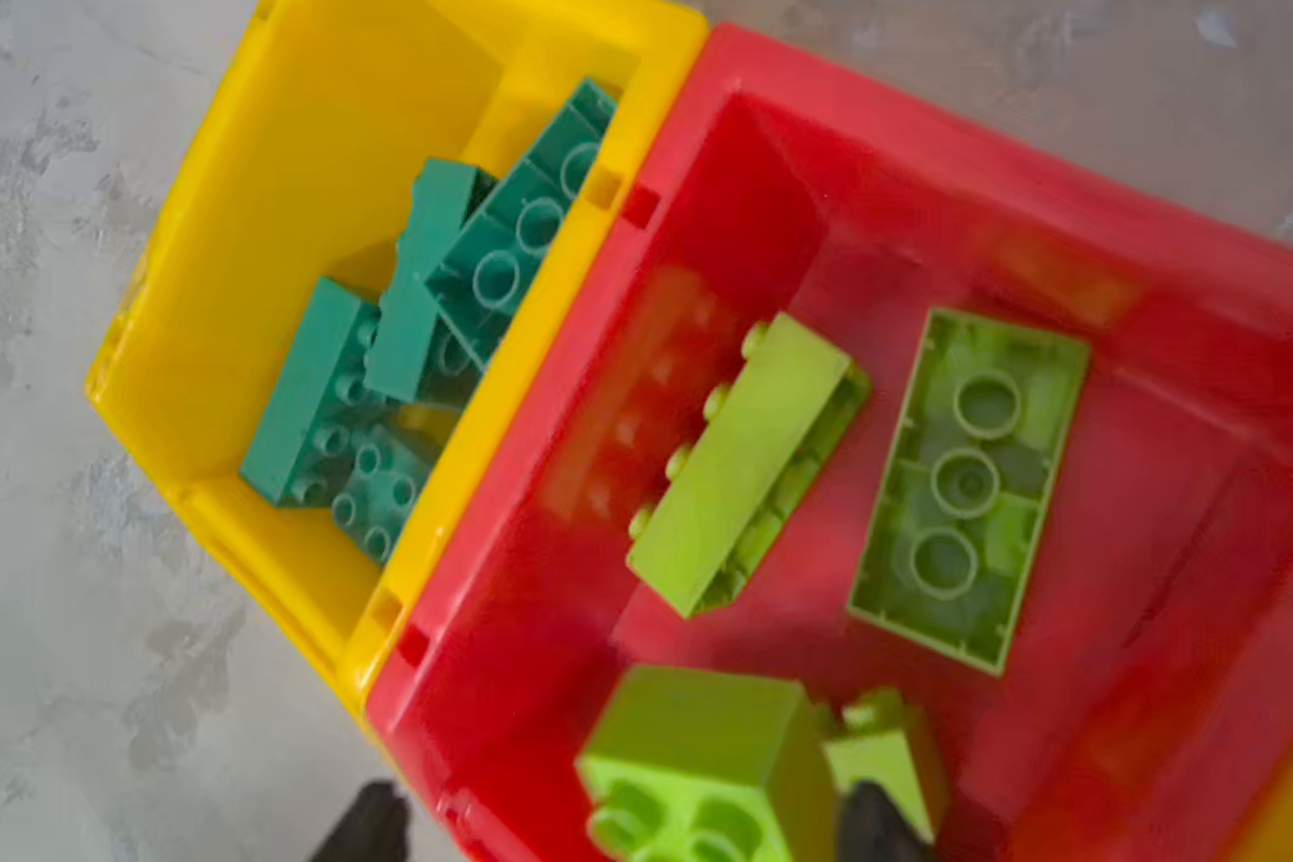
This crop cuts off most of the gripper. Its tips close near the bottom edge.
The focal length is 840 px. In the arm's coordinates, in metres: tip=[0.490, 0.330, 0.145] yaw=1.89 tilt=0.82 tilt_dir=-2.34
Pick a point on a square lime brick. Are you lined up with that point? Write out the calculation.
Square lime brick: at (700, 807)
Going straight down, the gripper lands at: (705, 786)
Error right in the image ≈ -0.001 m
Error up in the image ≈ -0.003 m
Image right, in the arm's axes = (cos(yaw), sin(yaw)) = (cos(1.89), sin(1.89)) = (-0.314, 0.949)
Image up, in the arm's axes = (-sin(yaw), cos(yaw)) = (-0.949, -0.314)
Move = error right × image right + error up × image up = -0.001 × (-0.314, 0.949) + (-0.003) × (-0.949, -0.314) = (0.003, 0.000) m
New position = tip + move = (0.490, 0.330) + (0.003, 0.000) = (0.493, 0.330) m
Length of the move = √(0.003² + 0.000²) = 0.003 m
Lined up (within 0.02 m)? 0.003 < 0.02, so yes
